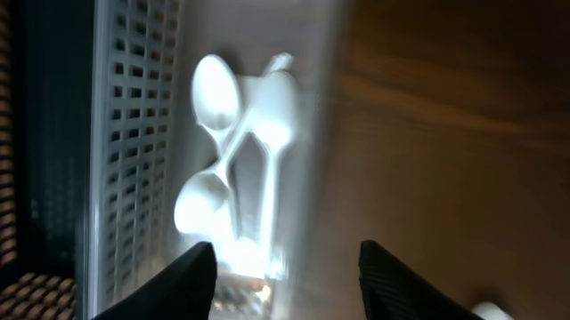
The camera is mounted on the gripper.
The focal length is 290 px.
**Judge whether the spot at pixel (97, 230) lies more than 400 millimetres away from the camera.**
No.

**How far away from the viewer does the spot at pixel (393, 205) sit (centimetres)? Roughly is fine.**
About 25 centimetres from the camera.

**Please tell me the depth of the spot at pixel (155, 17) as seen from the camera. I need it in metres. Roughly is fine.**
It's roughly 0.20 metres from the lens.

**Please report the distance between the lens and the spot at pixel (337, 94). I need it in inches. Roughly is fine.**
Around 9 inches.

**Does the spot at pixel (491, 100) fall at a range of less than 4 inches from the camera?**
No.

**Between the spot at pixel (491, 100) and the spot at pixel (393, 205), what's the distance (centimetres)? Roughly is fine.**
Best guess: 12 centimetres.

